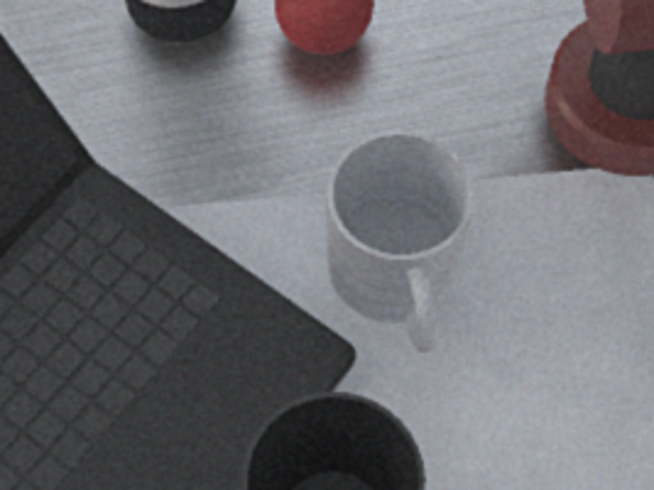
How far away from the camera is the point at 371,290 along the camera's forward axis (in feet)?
2.52

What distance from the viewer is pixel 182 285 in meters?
0.80

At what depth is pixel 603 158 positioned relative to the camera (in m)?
0.83

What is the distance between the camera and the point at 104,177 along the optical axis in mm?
831

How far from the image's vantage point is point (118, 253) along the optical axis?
2.652 feet

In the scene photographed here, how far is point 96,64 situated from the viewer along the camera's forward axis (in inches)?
34.71

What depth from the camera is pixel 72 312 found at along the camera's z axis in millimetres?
792

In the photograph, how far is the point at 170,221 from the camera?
2.685ft

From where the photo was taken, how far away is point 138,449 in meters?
0.76
